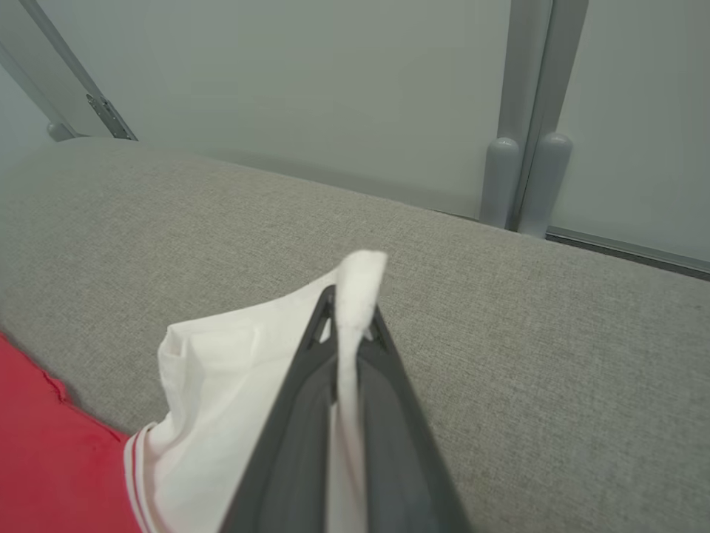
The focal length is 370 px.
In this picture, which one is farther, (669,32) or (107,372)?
(669,32)

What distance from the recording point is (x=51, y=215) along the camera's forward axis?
1.023ft

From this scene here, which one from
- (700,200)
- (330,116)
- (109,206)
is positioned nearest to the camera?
(109,206)

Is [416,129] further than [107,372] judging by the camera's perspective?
Yes

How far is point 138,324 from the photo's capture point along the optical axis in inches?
8.55

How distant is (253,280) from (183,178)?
0.152 metres

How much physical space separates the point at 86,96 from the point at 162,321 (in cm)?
95.1

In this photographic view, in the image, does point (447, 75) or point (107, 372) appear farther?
point (447, 75)

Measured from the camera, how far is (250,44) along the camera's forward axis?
0.539 meters

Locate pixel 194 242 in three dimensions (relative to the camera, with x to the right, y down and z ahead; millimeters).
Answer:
(-117, -17, 258)

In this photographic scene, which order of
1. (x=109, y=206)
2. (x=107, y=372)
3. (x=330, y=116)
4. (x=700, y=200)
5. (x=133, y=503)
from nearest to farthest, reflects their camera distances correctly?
1. (x=133, y=503)
2. (x=107, y=372)
3. (x=109, y=206)
4. (x=700, y=200)
5. (x=330, y=116)

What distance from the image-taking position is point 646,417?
0.520ft

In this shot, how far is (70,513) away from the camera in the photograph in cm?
15.0

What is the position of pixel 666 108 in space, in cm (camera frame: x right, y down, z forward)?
(31.5, -16.0, 37.6)

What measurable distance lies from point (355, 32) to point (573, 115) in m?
0.277

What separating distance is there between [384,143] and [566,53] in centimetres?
25.7

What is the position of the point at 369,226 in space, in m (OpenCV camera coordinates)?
(0.009, -0.027, 0.250)

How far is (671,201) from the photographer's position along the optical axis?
1.464 ft

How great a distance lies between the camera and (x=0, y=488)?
0.166 meters

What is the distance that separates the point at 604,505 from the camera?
0.458ft

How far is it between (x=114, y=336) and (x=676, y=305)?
0.314 meters

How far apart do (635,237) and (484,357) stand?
460mm

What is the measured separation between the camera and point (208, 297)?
223 millimetres
